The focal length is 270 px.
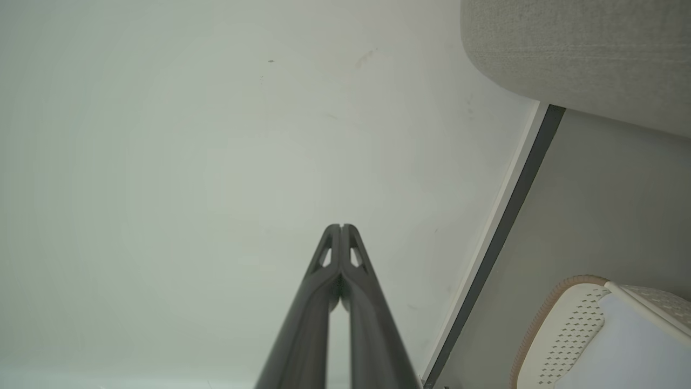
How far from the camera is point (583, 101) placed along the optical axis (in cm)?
22.2

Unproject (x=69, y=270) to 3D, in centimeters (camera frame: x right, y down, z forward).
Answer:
(-70.2, 14.3, 64.1)

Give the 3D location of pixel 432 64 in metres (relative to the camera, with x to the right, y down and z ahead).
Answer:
(0.162, -0.276, 0.474)

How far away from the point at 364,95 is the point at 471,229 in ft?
1.351

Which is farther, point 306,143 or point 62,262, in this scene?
point 62,262

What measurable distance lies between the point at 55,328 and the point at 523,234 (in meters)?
1.337

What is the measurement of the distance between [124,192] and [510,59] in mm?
717

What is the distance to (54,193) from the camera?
543 millimetres

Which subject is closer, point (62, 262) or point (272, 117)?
point (272, 117)

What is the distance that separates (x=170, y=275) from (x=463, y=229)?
0.754 metres

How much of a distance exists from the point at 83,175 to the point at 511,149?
910 millimetres

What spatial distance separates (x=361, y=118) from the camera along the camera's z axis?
514 mm

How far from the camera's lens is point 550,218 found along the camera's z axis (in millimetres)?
563

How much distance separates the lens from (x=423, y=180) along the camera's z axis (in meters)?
0.581

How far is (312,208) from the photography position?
602mm

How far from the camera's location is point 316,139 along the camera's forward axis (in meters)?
0.528

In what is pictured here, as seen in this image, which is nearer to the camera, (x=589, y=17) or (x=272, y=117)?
(x=589, y=17)

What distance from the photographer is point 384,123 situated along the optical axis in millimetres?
520

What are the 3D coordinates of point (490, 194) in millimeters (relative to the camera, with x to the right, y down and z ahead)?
(342, -49, 607)

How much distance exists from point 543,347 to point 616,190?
0.296 metres

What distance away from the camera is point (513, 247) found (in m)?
0.666

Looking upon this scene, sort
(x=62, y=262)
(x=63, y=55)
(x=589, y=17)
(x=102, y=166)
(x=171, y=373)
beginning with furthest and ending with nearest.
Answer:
1. (x=171, y=373)
2. (x=62, y=262)
3. (x=102, y=166)
4. (x=63, y=55)
5. (x=589, y=17)

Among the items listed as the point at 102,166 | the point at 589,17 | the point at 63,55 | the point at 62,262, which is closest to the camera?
the point at 589,17
